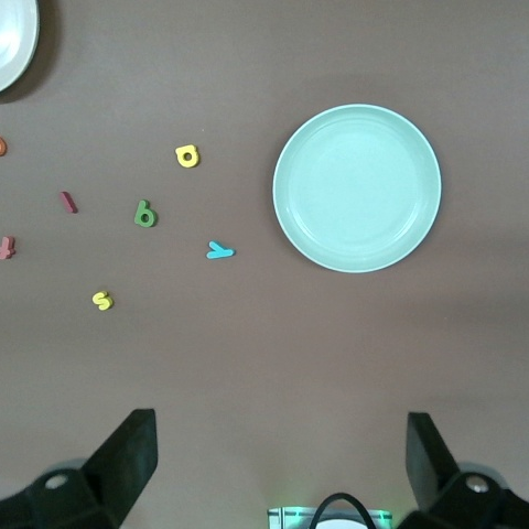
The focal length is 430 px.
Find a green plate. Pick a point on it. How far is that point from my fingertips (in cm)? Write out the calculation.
Where the fingertips would meet: pixel (285, 421), depth: about 16.4 cm
Green plate: pixel (357, 187), depth: about 52.5 cm
Forward = object depth - fingertip depth = 52.5 - 16.4 = 36.1 cm
Right of the fingertips: about 6.5 cm
Down from the fingertips: about -15.6 cm
Total distance = sqrt(forward^2 + right^2 + down^2) = sqrt(36.1^2 + 6.5^2 + (-15.6)^2) = 39.9 cm
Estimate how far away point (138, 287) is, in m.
0.58
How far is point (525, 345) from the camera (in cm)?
58.0
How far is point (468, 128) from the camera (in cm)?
50.5
